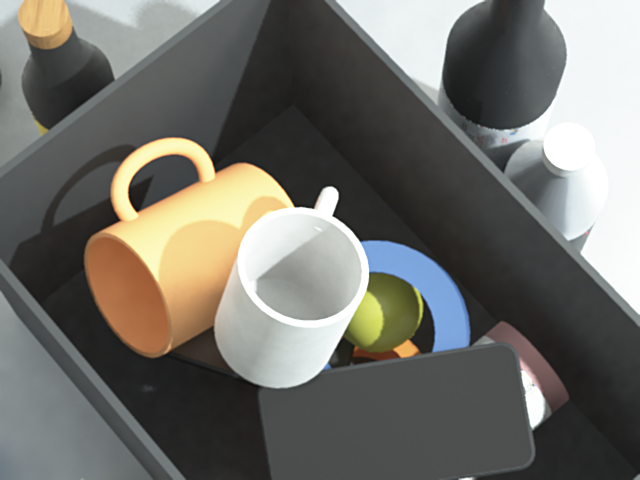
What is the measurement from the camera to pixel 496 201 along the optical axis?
958mm

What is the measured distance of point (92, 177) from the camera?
1028mm

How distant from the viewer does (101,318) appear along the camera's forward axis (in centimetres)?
113.1

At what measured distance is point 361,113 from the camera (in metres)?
1.062

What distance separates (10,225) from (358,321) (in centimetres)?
22.8

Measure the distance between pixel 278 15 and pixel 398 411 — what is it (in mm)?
272

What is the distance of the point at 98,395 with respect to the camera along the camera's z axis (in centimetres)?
93.3

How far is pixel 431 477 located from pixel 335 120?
0.939 feet

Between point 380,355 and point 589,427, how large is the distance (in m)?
0.153

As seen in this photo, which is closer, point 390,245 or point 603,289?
point 603,289

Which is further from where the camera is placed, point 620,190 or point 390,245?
point 620,190

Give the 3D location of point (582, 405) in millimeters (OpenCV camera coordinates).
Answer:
(180, 114, 1094)

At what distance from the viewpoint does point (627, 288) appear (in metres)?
1.139

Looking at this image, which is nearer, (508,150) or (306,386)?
(306,386)

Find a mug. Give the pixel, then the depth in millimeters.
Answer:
(174, 248), 946 millimeters

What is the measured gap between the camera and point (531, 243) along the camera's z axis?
957mm

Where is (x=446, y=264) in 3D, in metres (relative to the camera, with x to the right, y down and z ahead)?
(0.090, 0.017, 1.136)

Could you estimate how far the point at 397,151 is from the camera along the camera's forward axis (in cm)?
105.3
